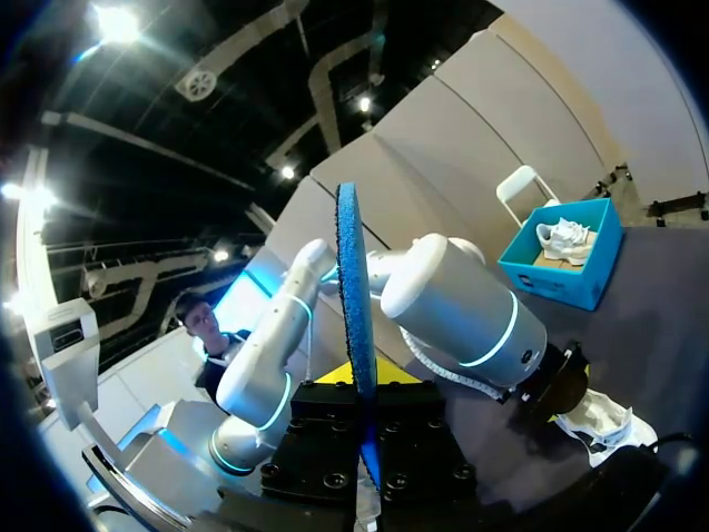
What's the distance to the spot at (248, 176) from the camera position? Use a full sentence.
The camera sees the spot at (248, 176) at a depth of 4.83 meters.
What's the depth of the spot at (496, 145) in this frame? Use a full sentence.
The camera sees the spot at (496, 145) at a depth of 1.57 meters.
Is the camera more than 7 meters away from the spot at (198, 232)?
No
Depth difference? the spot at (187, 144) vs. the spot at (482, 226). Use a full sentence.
Relative to the camera, the spot at (187, 144) is deeper than the spot at (482, 226) by 1.19 meters.
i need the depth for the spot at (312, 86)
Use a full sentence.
The estimated depth of the spot at (312, 86) from the camera is 3.68 meters.
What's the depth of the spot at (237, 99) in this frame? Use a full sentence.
The z-distance from the camera to the spot at (237, 99) is 3.02 meters.
